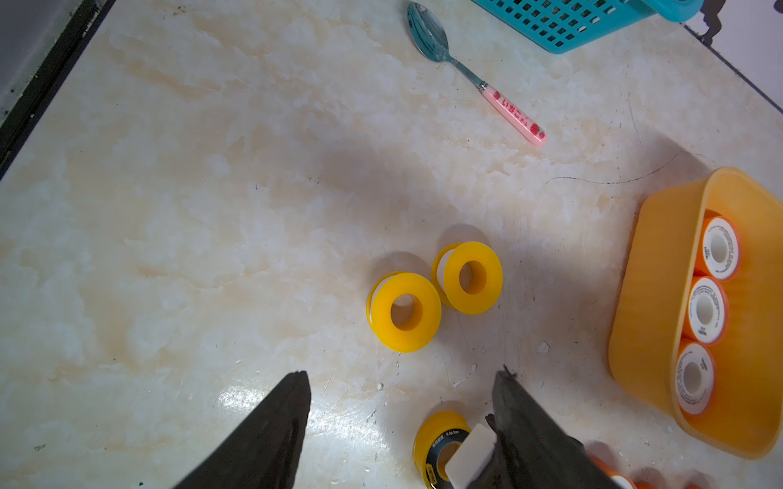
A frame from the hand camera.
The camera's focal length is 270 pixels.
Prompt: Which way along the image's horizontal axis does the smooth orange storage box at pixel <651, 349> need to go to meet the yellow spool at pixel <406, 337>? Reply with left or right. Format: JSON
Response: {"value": "left"}

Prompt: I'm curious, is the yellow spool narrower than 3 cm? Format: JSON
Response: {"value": false}

